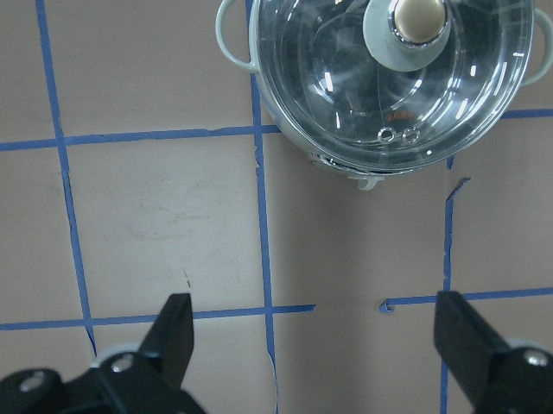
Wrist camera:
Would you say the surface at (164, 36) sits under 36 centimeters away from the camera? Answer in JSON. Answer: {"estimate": false}
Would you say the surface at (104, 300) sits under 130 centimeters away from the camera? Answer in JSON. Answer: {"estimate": true}
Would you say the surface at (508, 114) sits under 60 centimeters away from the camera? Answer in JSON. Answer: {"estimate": true}
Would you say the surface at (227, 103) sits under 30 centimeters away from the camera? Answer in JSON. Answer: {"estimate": false}
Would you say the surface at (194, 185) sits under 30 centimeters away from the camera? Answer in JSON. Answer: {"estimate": false}
